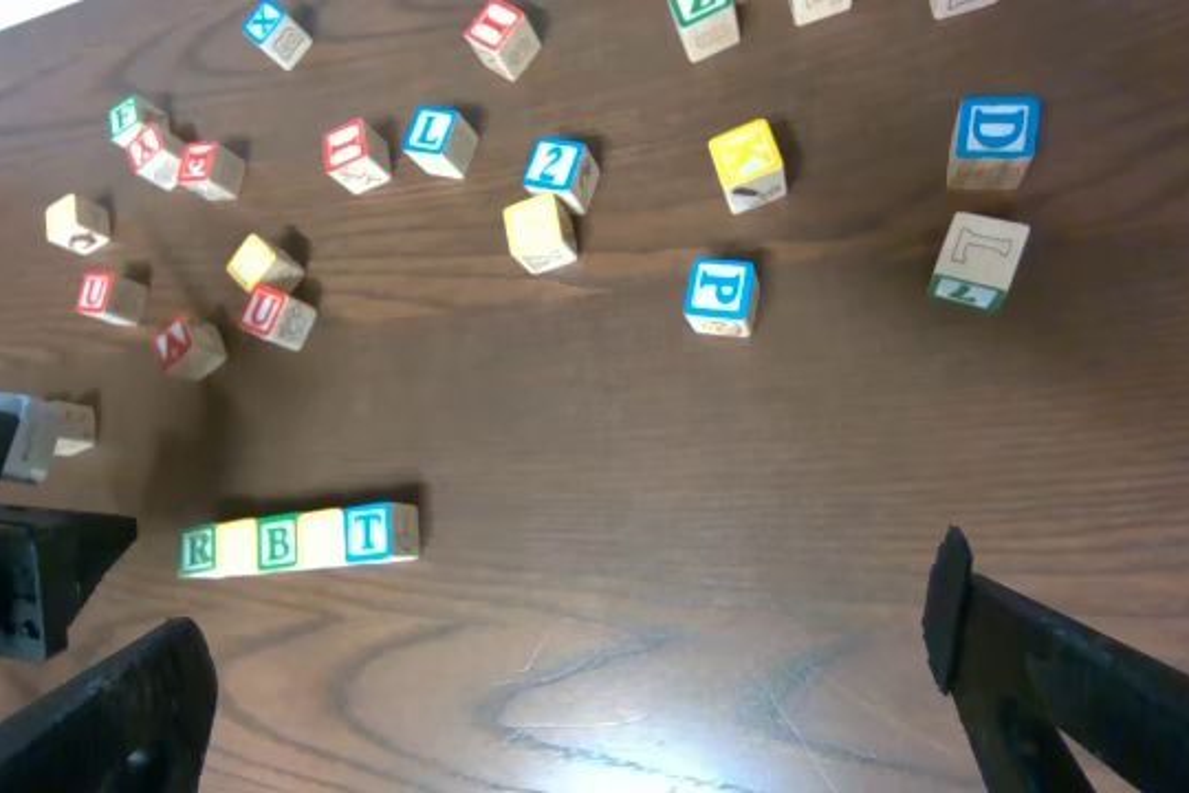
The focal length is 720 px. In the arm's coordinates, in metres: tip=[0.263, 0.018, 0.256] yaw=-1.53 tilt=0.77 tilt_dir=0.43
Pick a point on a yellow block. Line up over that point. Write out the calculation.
Yellow block: at (743, 150)
Where the gripper would land: (747, 614)
Gap right in the image ≈ 0.015 m
Gap up in the image ≈ 0.221 m
Image right, in the arm's axes = (cos(yaw), sin(yaw)) = (cos(-1.53), sin(-1.53)) = (0.041, -0.999)
Image up, in the arm's axes = (-sin(yaw), cos(yaw)) = (0.999, 0.041)
Move = gap right * image right + gap up * image up = 0.015 * (0.041, -0.999) + 0.221 * (0.999, 0.041) = (0.221, -0.006) m
Goal = tip + move = (0.263, 0.018) + (0.221, -0.006) = (0.484, 0.012) m
Length of the move = sqrt(0.221^2 + (-0.006)^2) = 0.221 m
Lined up already (within 0.02 m)? 0.221 >= 0.02, so no
